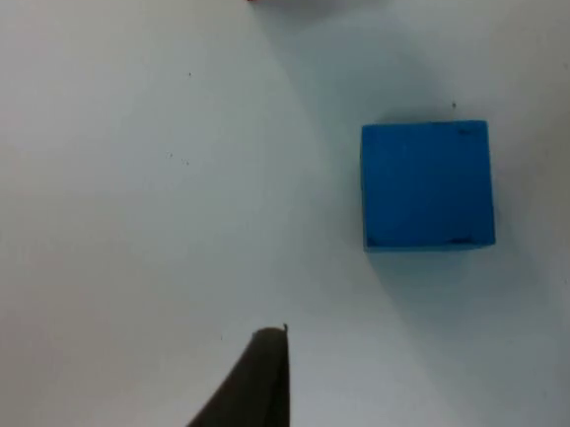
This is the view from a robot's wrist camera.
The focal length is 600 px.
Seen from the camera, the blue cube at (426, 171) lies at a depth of 23.0 centimetres.
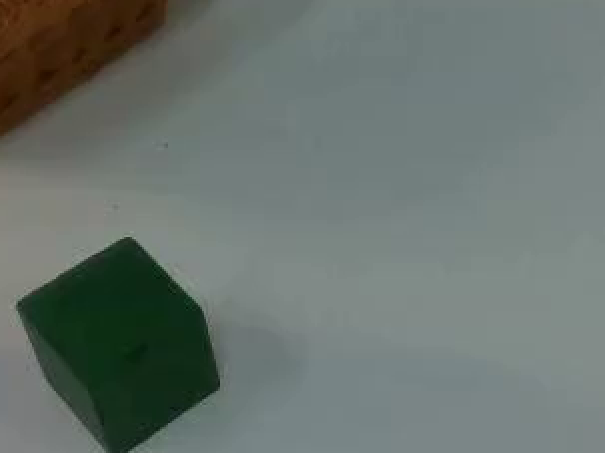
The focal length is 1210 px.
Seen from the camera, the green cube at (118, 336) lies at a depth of 42.0 centimetres.
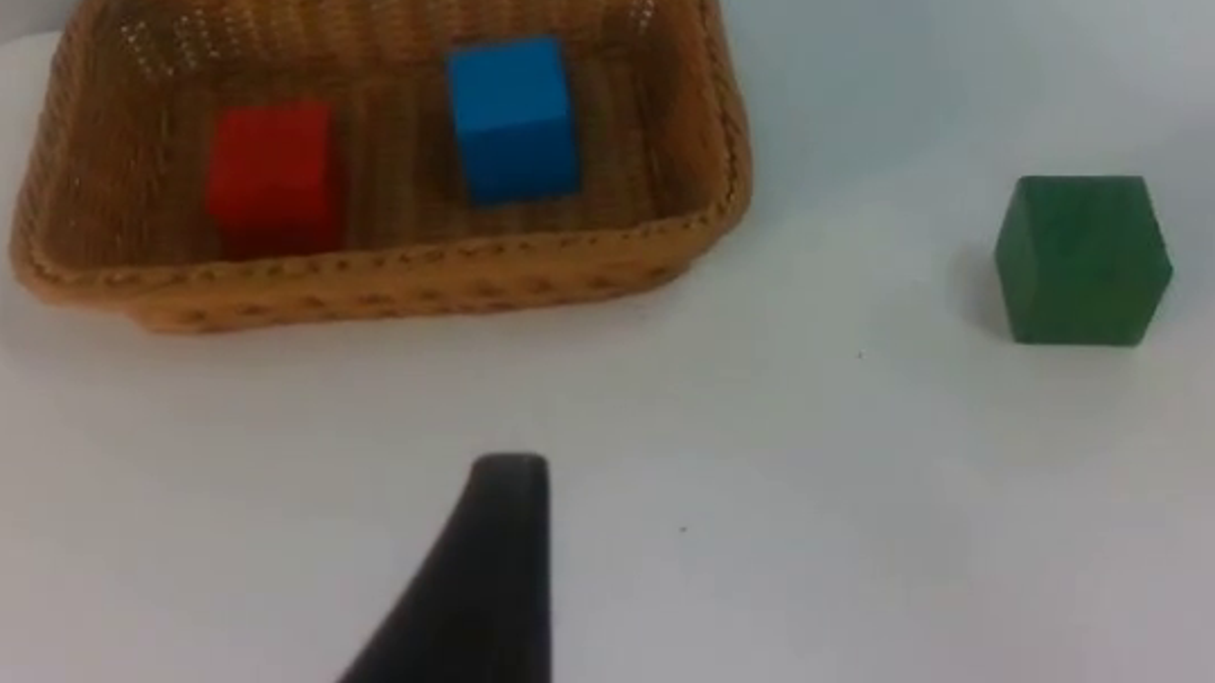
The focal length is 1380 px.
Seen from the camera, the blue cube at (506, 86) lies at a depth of 58.8 centimetres.
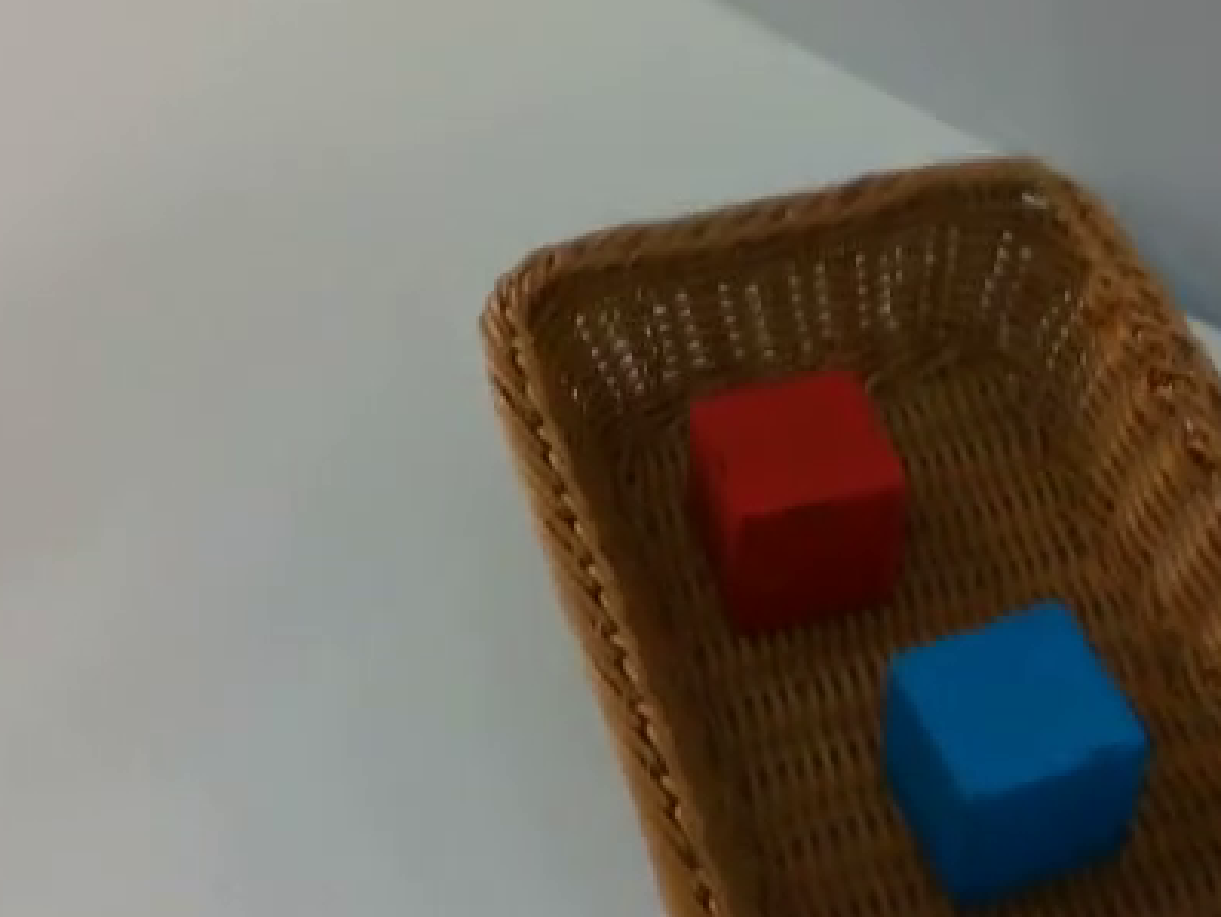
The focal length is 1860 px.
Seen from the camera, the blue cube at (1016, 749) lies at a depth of 45.4 centimetres.
